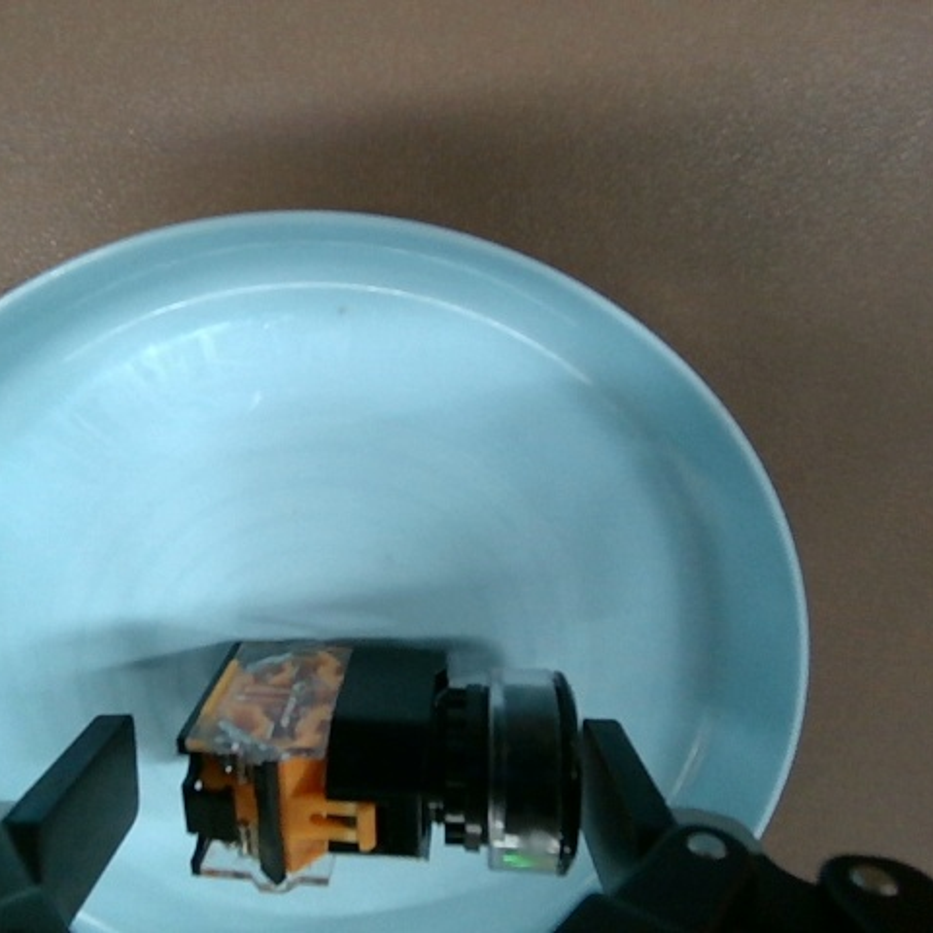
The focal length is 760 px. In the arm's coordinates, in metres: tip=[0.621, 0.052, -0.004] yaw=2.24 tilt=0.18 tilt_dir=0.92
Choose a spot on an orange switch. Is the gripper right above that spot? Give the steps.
Orange switch: pixel (381, 759)
Where the gripper would land: (357, 753)
Error right in the image ≈ 0.006 m
Error up in the image ≈ 0.025 m
Image right, in the arm's axes = (cos(yaw), sin(yaw)) = (cos(2.24), sin(2.24)) = (-0.620, 0.784)
Image up, in the arm's axes = (-sin(yaw), cos(yaw)) = (-0.784, -0.620)
Move = error right × image right + error up × image up = 0.006 × (-0.620, 0.784) + 0.025 × (-0.784, -0.620) = (-0.023, -0.011) m
Goal = tip + move = (0.621, 0.052) + (-0.023, -0.011) = (0.598, 0.041) m
Length of the move = √((-0.023)² + (-0.011)²) = 0.025 m
Lined up (within 0.02 m)? 0.025 ≥ 0.02, so no
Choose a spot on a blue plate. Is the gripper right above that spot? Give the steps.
Blue plate: pixel (10, 467)
Where the gripper would land: (357, 753)
Error right in the image ≈ -0.059 m
Error up in the image ≈ 0.070 m
Image right, in the arm's axes = (cos(yaw), sin(yaw)) = (cos(2.24), sin(2.24)) = (-0.620, 0.784)
Image up, in the arm's axes = (-sin(yaw), cos(yaw)) = (-0.784, -0.620)
Move = error right × image right + error up × image up = -0.059 × (-0.620, 0.784) + 0.070 × (-0.784, -0.620) = (-0.018, -0.090) m
Goal = tip + move = (0.621, 0.052) + (-0.018, -0.090) = (0.603, -0.038) m
Length of the move = √((-0.018)² + (-0.090)²) = 0.092 m
Lined up (within 0.02 m)? 0.092 ≥ 0.02, so no
